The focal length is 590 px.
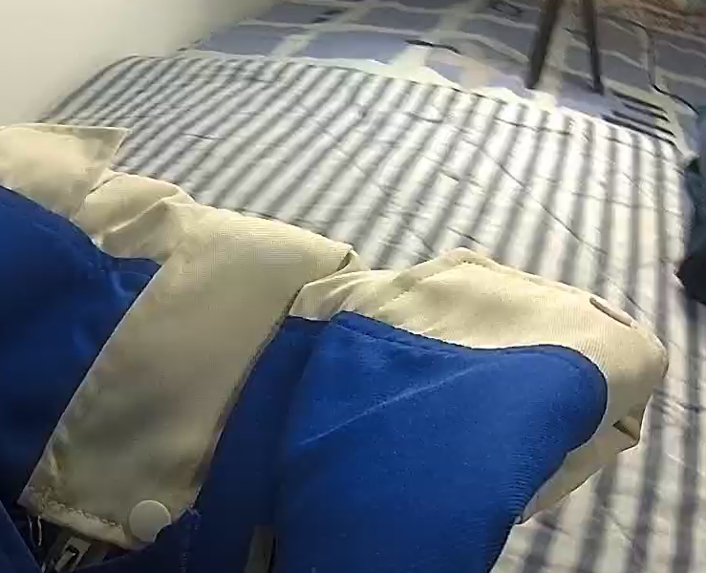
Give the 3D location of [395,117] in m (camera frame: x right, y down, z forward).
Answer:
(0.038, -0.150, 0.510)

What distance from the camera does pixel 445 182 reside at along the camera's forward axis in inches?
16.87

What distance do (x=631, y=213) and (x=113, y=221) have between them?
367mm

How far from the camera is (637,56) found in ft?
2.552

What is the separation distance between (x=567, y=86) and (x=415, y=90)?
0.203 meters

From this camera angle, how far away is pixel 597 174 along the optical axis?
1.502 feet

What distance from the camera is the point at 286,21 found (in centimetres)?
78.3

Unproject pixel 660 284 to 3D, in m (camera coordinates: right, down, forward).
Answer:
(0.204, -0.008, 0.356)

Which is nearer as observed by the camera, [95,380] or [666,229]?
[95,380]

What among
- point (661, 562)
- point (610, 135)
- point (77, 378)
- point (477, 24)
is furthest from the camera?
point (477, 24)

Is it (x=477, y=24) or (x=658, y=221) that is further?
(x=477, y=24)

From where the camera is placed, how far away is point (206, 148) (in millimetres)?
462

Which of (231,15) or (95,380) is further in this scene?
(231,15)

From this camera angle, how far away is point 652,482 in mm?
245

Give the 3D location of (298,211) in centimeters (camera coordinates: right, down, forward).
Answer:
(-3.6, -5.1, 39.3)

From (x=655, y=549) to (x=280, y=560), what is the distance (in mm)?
208

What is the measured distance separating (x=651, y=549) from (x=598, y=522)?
0.094ft

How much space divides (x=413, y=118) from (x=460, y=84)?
0.121m

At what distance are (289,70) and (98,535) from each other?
0.532m

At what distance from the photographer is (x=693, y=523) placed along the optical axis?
22.7 centimetres

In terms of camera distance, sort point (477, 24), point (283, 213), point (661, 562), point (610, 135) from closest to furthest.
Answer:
point (661, 562), point (283, 213), point (610, 135), point (477, 24)

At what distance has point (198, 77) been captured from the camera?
0.582 m

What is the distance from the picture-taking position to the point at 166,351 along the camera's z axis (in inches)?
6.60
